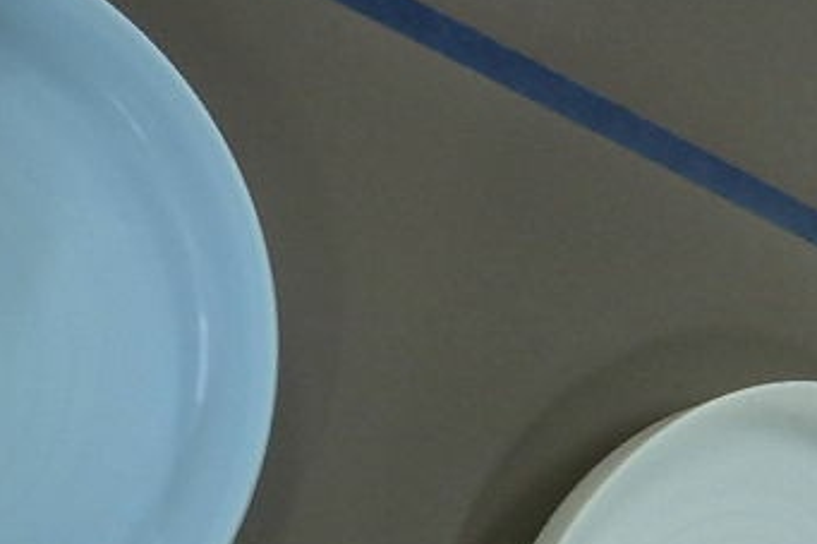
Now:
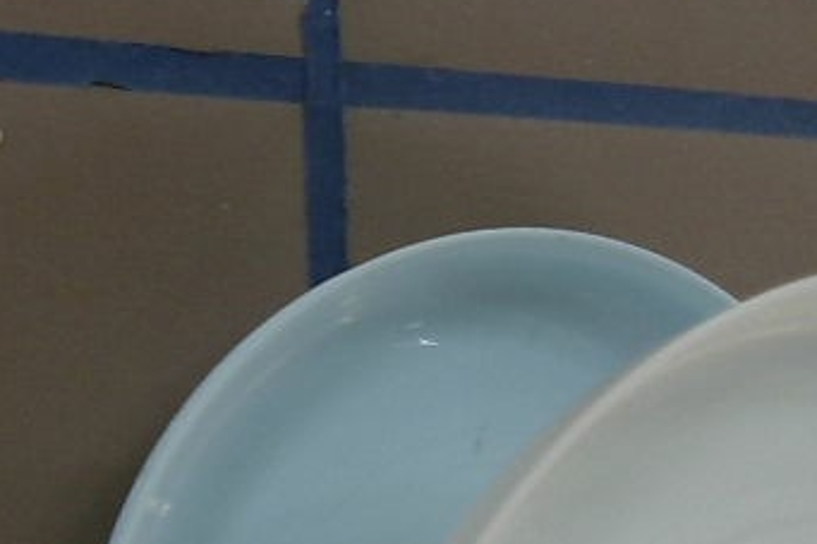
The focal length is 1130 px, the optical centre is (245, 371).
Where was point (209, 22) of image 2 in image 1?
out of view
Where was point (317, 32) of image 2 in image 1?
out of view
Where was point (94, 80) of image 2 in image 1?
out of view
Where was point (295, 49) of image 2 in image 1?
out of view
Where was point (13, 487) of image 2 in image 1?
out of view
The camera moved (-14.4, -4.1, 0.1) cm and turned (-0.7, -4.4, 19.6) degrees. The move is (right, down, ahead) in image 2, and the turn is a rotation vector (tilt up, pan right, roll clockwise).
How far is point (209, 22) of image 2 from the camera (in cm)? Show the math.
Match in image 1: out of view, so can't triangulate
Depth ≈ 22.5 cm
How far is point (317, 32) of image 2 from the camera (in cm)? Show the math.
Match in image 1: out of view, so can't triangulate
Depth ≈ 23.2 cm
